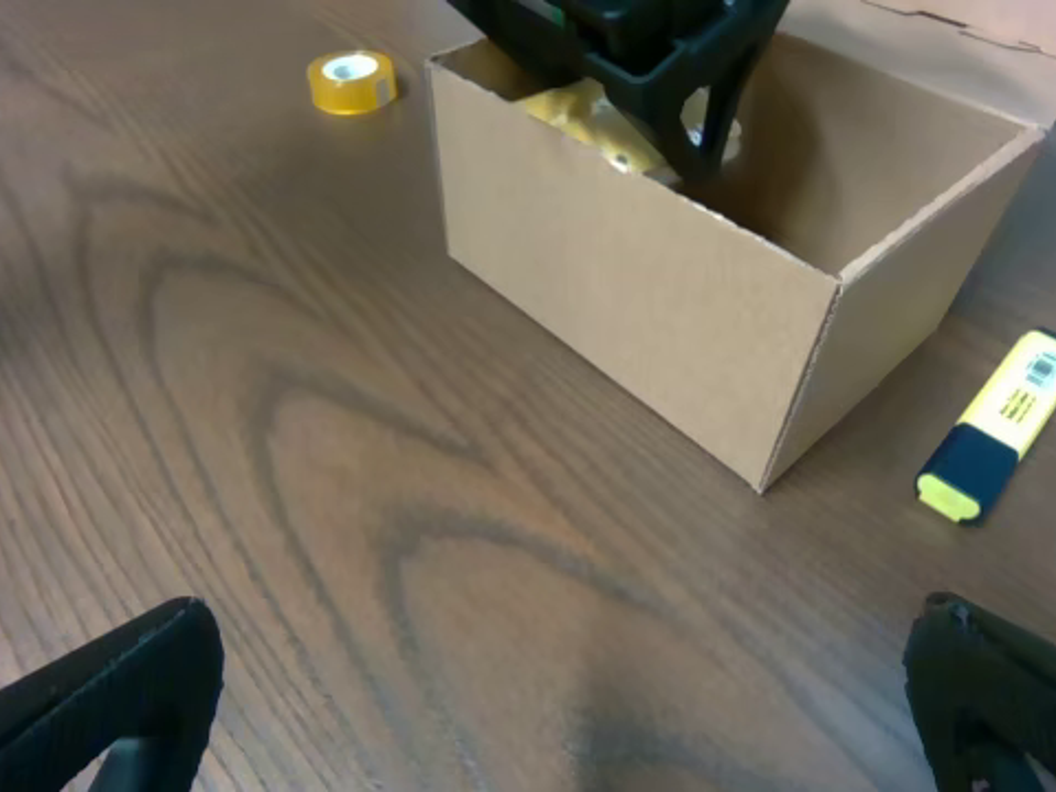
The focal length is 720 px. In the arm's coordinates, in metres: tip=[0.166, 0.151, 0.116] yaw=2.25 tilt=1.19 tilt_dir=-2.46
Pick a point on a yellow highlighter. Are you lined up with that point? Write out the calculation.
Yellow highlighter: pixel (964, 476)
Where the gripper would land if lowered vertically: below the image
Gap right in the image ≈ 0.144 m
Gap up in the image ≈ 0.115 m
Image right, in the arm's axes = (cos(yaw), sin(yaw)) = (cos(2.25), sin(2.25)) = (-0.628, 0.778)
Image up, in the arm's axes = (-sin(yaw), cos(yaw)) = (-0.778, -0.628)
Move = gap right × image right + gap up × image up = 0.144 × (-0.628, 0.778) + 0.115 × (-0.778, -0.628) = (-0.180, 0.040) m
Goal = tip + move = (0.166, 0.151) + (-0.180, 0.040) = (-0.014, 0.191) m
Length of the move = √((-0.180)² + 0.040²) = 0.184 m
Lined up (within 0.02 m)? 0.184 ≥ 0.02, so no
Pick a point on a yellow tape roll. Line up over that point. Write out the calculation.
Yellow tape roll: pixel (348, 75)
Where the gripper would land if lowered vertically: below the image
Gap right in the image ≈ -0.136 m
Gap up in the image ≈ 0.416 m
Image right, in the arm's axes = (cos(yaw), sin(yaw)) = (cos(2.25), sin(2.25)) = (-0.628, 0.778)
Image up, in the arm's axes = (-sin(yaw), cos(yaw)) = (-0.778, -0.628)
Move = gap right × image right + gap up × image up = -0.136 × (-0.628, 0.778) + 0.416 × (-0.778, -0.628) = (-0.238, -0.367) m
Goal = tip + move = (0.166, 0.151) + (-0.238, -0.367) = (-0.072, -0.216) m
Length of the move = √((-0.238)² + (-0.367)²) = 0.437 m
Lined up before moving (within 0.02 m)? 0.437 ≥ 0.02, so no
